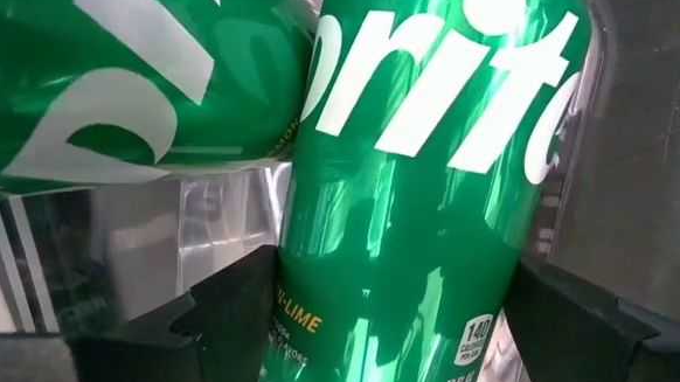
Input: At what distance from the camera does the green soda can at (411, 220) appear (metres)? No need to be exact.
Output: Roughly 0.08 m from the viewpoint.
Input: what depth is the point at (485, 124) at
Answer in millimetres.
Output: I'd estimate 72 mm.
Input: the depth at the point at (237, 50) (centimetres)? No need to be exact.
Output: That's 8 cm.
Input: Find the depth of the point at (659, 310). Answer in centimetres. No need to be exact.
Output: The point at (659, 310) sits about 12 cm away.
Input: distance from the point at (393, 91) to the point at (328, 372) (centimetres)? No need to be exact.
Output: Somewhere around 6 cm.
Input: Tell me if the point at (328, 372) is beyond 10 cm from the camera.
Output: no
